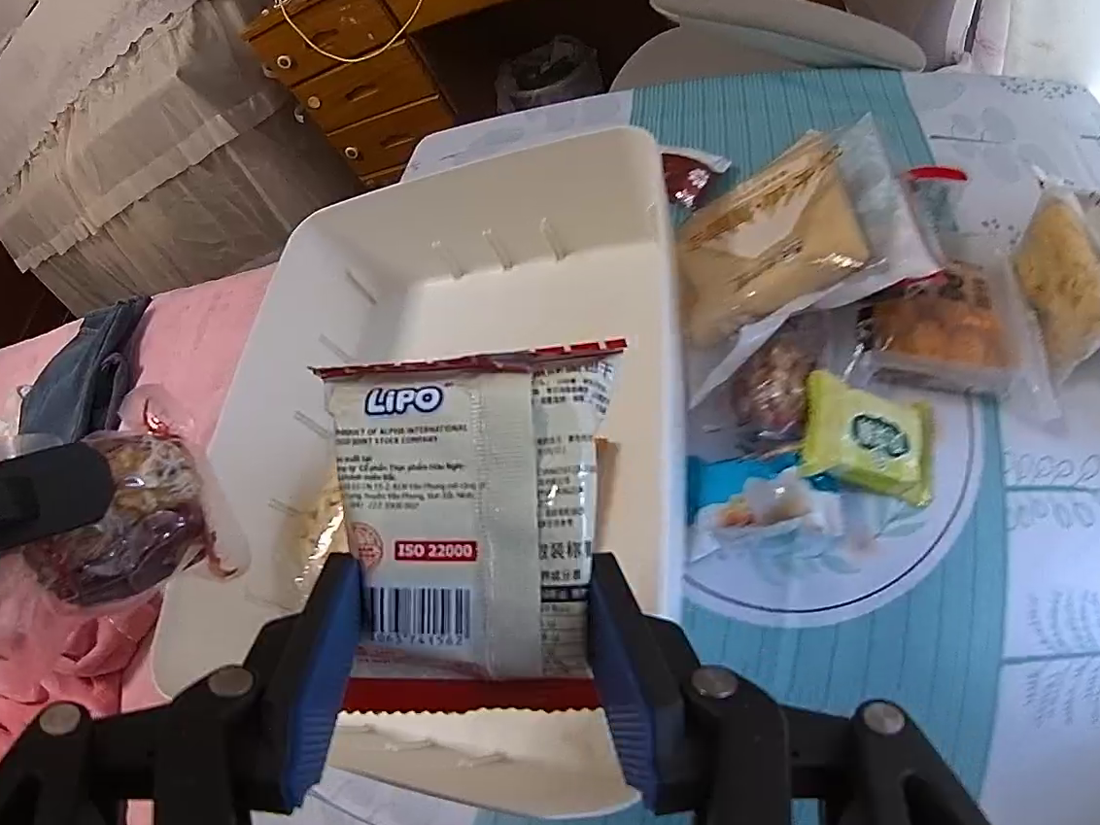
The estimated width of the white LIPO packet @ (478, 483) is 5.2 cm.
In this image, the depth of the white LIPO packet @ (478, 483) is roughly 12.0 cm.
